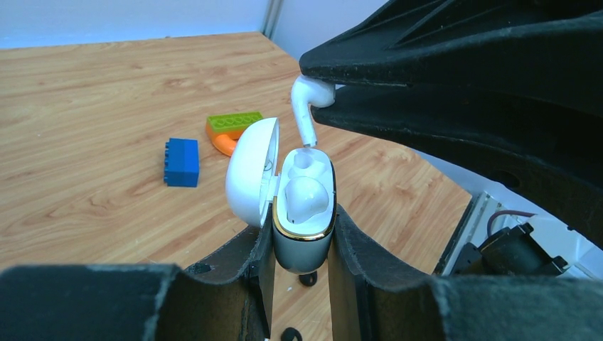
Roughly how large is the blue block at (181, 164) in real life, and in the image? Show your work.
True span ≈ 6.8 cm
Edges: (181, 186), (183, 139)
Span in pixels = √((183 − 181)² + (186 − 139)²) = 47 px
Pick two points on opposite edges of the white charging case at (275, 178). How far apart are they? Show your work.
True span ≈ 4.8 cm
Edges: (239, 139), (330, 239)
Span in pixels = √((330 − 239)² + (239 − 139)²) = 135 px
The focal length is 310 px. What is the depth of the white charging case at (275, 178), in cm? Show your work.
Distance = focal length × true span / span in pixels = 310 × 4.8 / 135 = 11.0 cm
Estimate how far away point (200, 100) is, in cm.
56.3
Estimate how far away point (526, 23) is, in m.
0.088
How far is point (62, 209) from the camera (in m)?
0.343
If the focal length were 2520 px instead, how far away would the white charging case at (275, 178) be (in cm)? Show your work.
Distance = focal length × true span / span in pixels = 2520 × 4.8 / 135 = 89.6 cm
